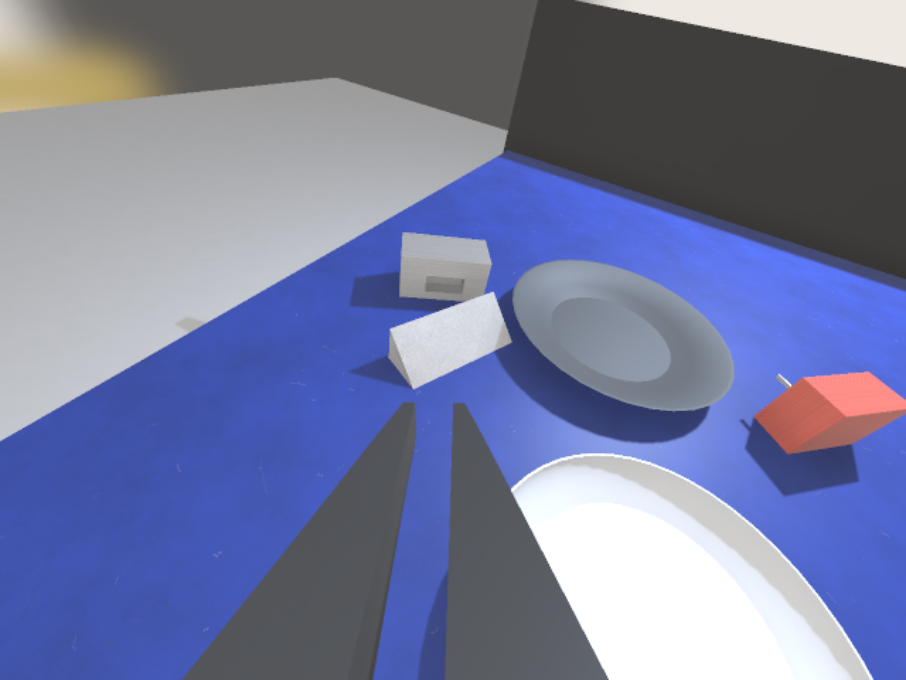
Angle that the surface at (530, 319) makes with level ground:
28 deg
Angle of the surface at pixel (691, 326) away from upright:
61 deg
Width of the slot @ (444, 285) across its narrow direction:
1.9 cm
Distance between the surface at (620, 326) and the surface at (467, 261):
18.1 cm
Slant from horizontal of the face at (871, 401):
0 deg
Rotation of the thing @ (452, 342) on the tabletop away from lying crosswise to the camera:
37 deg
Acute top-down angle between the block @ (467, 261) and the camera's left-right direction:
4 deg
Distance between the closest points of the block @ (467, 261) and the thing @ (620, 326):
2.8 cm
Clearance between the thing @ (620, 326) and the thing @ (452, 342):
1.2 cm
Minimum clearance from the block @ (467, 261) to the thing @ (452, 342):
2.5 cm
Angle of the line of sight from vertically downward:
47 deg
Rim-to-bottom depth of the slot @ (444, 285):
1.6 cm
